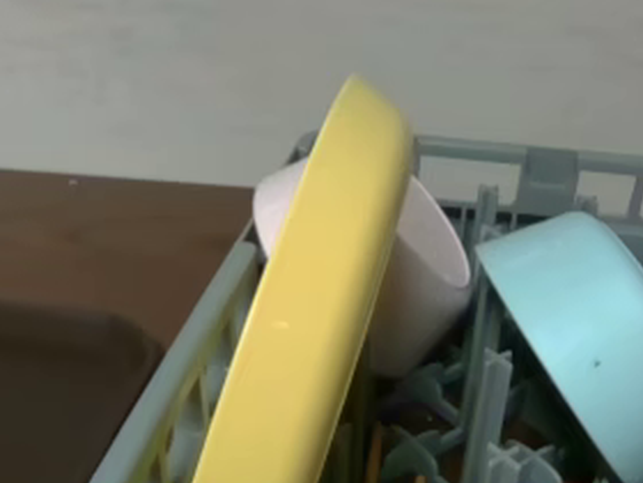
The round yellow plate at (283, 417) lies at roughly 14.2 cm from the camera.
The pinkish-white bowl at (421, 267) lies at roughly 32.6 cm from the camera.
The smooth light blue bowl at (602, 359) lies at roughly 25.2 cm from the camera.
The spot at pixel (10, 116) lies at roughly 62.5 cm from the camera.
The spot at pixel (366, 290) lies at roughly 16.0 cm from the camera.
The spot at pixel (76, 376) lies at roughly 39.6 cm from the camera.
